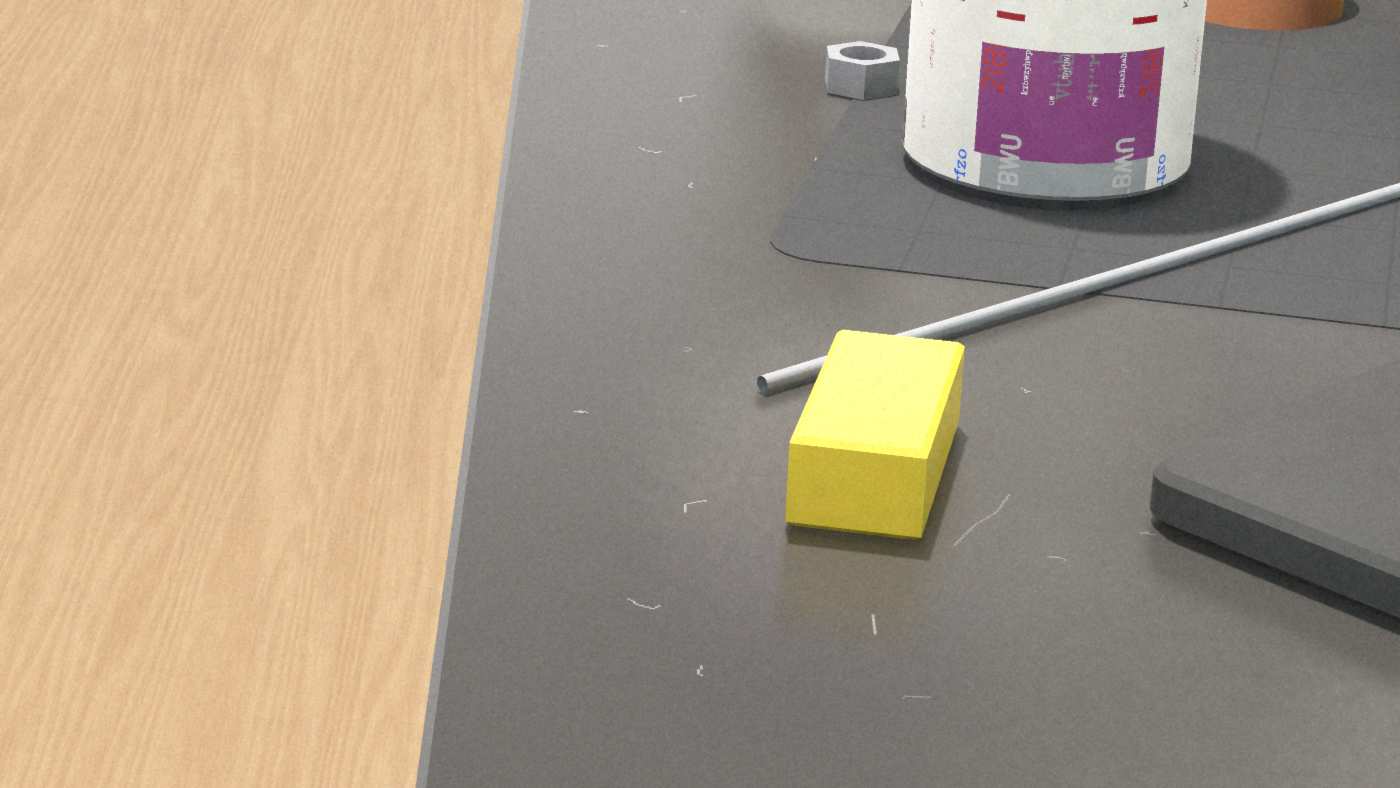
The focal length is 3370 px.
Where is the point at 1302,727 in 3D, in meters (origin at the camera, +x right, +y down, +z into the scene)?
(0.107, 0.059, 0.597)

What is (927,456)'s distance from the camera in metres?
0.655

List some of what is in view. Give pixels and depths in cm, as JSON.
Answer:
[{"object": "nut", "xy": [862, 70], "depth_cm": 91.5}]

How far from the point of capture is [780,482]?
0.685 metres

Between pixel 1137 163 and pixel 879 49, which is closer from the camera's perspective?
pixel 1137 163

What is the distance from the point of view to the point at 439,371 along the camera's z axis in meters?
2.895

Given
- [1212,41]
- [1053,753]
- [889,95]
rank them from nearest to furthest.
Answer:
[1053,753], [889,95], [1212,41]

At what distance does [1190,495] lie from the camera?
66.2cm

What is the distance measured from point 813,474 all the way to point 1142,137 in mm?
213

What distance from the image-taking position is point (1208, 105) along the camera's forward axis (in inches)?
36.48

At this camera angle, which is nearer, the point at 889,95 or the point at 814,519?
the point at 814,519

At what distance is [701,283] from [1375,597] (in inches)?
8.16

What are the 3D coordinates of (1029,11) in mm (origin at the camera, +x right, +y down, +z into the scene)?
(80, -93, 820)

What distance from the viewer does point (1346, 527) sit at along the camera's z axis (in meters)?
0.646

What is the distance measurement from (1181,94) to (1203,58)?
0.128 metres

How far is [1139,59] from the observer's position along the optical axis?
2.715 feet

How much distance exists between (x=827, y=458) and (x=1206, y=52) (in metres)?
0.355

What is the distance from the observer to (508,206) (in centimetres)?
83.1
